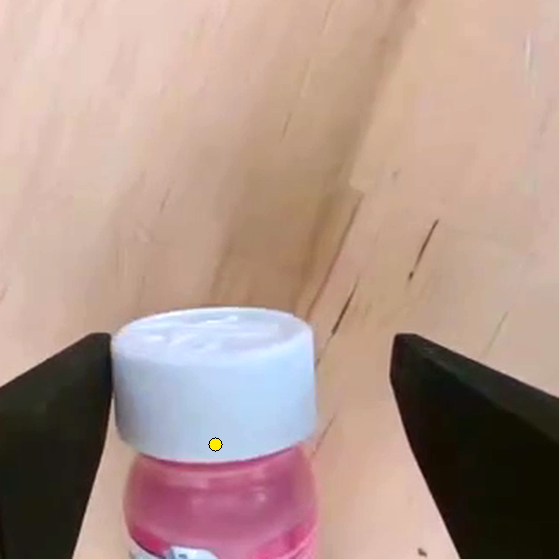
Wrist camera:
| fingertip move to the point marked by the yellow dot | 9 mm left, 2 mm down, 24 mm back |
